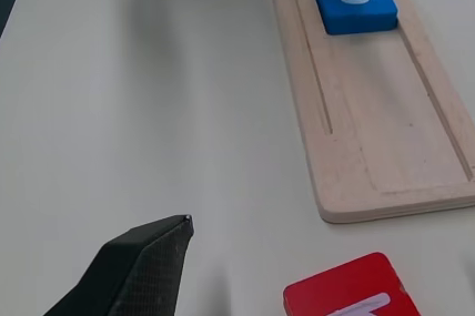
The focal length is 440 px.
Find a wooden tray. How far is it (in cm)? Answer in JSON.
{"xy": [393, 142], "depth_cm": 15.0}
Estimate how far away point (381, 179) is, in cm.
14.1
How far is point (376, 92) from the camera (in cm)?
16.3
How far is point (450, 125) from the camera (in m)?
0.15
